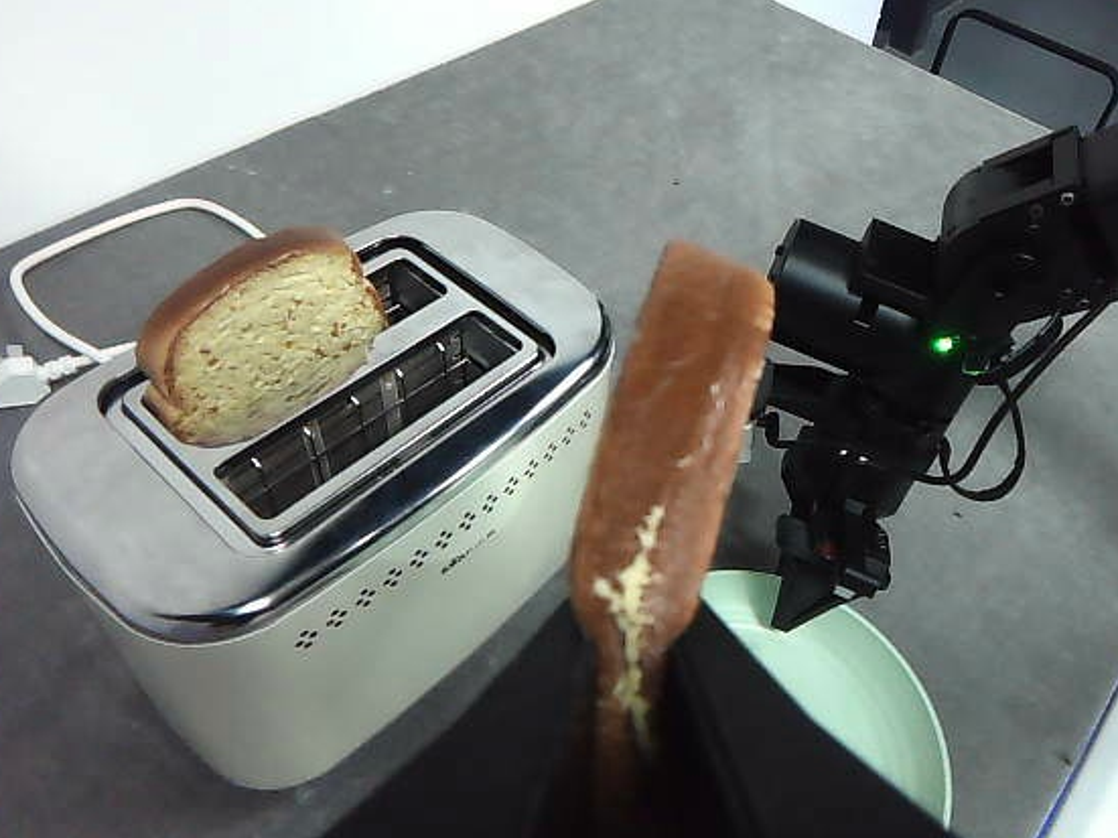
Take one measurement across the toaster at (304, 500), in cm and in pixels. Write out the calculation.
Real size ≈ 25.0 cm
Endpoints: (114, 633), (598, 298)
Apparent size = √((598 − 114)² + (633 − 298)²) = 589 px
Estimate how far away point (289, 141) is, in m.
0.832
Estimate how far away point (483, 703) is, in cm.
8.9
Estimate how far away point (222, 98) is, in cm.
78.3
